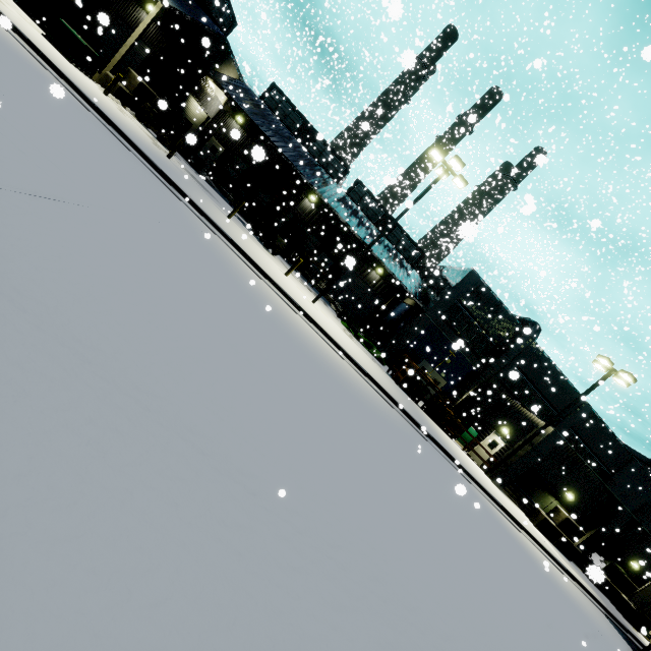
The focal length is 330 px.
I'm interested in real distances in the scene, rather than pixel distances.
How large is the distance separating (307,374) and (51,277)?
5242mm

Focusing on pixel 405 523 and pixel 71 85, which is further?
pixel 71 85

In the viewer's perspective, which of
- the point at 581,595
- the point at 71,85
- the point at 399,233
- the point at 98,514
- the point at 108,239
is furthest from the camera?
the point at 399,233

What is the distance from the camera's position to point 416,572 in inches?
179

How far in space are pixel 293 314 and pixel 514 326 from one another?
22.3 metres

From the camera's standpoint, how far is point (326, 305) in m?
24.7

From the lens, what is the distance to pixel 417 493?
290 inches

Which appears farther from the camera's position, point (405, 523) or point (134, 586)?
point (405, 523)

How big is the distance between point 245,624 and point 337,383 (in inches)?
281

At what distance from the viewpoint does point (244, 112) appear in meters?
23.7

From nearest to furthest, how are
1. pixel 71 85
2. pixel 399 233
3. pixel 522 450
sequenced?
pixel 71 85, pixel 522 450, pixel 399 233

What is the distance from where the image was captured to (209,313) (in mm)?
5758

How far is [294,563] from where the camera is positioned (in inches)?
114

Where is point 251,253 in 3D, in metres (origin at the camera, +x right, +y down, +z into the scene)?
(-3.07, -2.98, 13.55)

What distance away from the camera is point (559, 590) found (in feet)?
39.7

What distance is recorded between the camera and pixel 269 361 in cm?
630

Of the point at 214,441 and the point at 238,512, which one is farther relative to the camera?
the point at 214,441

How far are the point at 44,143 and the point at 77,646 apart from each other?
24.3ft

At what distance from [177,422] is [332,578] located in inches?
83.2

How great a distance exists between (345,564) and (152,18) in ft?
83.1

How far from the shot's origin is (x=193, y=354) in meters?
4.27

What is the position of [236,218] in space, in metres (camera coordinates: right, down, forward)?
(-5.92, -7.14, 21.66)

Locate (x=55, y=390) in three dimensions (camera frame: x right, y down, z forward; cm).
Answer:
(-198, 47, 238)
